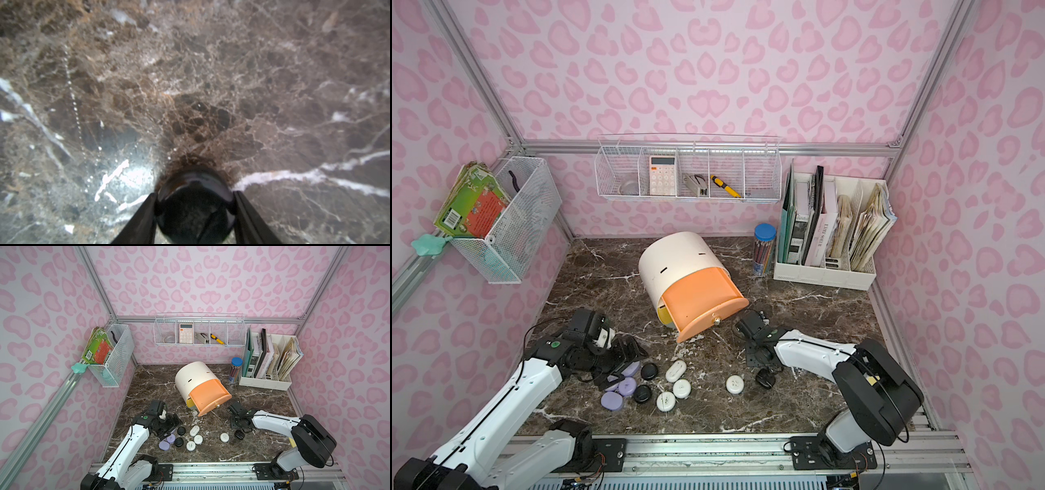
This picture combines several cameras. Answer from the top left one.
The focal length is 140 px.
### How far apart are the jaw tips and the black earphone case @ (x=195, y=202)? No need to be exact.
2 cm

